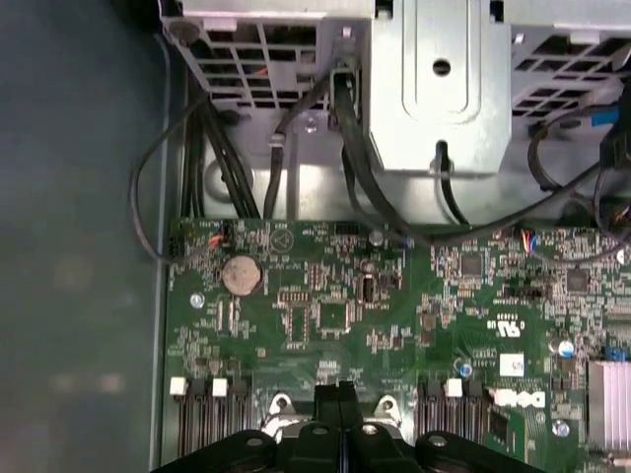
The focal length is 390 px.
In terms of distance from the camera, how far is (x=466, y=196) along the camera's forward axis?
225 mm

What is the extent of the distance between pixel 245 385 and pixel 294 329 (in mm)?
37

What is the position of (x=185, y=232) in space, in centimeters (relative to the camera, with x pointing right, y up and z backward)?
(-6.8, 0.5, -20.9)

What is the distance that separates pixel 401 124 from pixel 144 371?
16.1 centimetres

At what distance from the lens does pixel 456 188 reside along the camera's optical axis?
22.5cm

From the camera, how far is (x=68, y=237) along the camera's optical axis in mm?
128

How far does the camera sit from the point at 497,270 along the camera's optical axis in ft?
0.69

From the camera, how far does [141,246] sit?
18.2 cm

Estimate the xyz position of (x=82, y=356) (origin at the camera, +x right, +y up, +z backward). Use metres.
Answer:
(-0.081, -0.041, -0.136)

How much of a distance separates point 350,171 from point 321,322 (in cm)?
8.9

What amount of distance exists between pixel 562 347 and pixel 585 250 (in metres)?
0.06

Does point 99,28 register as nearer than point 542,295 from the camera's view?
Yes

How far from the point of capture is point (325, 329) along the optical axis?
0.21 meters

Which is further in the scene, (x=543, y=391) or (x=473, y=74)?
(x=543, y=391)

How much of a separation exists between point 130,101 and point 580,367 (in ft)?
0.85

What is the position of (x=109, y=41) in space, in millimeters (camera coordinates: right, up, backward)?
(-78, 77, -149)

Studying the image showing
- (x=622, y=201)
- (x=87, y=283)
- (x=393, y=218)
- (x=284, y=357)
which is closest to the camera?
(x=87, y=283)

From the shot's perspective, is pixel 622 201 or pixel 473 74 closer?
pixel 473 74

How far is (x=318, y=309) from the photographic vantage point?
20.8 centimetres

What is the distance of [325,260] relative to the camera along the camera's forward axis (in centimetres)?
20.9

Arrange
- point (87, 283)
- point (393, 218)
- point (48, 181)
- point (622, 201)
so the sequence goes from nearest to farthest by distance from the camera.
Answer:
1. point (48, 181)
2. point (87, 283)
3. point (393, 218)
4. point (622, 201)

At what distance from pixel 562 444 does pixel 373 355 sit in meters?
0.11

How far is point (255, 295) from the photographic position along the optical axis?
0.21m
